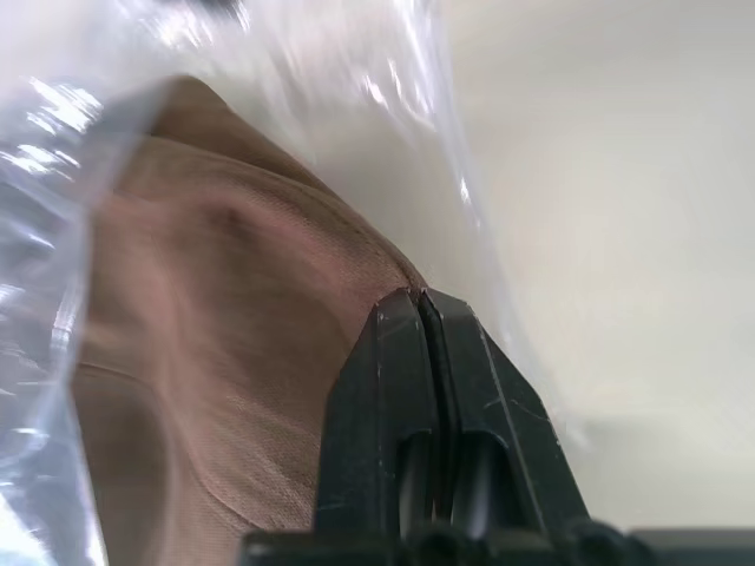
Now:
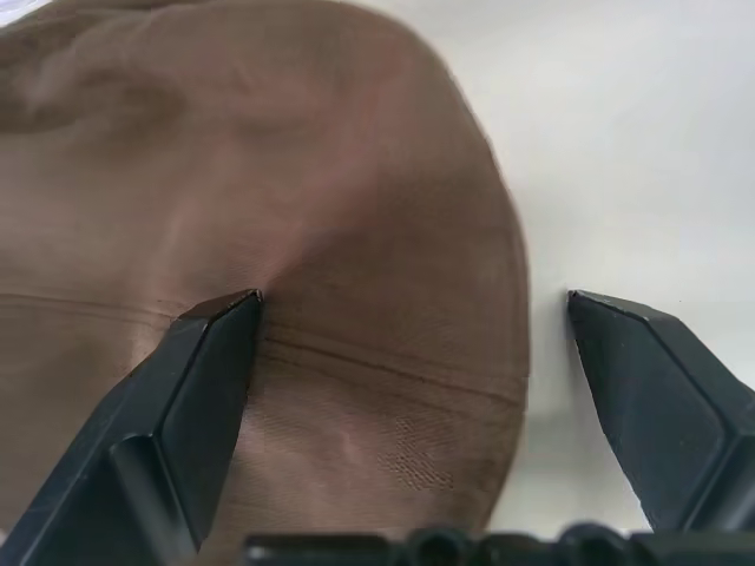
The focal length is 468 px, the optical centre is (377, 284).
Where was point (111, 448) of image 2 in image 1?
on the gripper
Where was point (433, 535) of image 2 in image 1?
on the gripper
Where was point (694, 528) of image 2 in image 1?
on the gripper
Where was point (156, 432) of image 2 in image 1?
on the gripper
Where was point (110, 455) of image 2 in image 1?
on the gripper
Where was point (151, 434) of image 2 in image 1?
on the gripper
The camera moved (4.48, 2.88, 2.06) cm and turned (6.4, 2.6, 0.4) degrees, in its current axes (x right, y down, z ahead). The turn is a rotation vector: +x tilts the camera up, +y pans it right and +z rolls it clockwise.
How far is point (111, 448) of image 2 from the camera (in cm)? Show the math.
In image 1: it moves with the camera, so can't triangulate
Depth by eye ≈ 5.8 cm
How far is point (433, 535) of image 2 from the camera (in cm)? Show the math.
In image 1: it moves with the camera, so can't triangulate
Depth by eye ≈ 5.8 cm
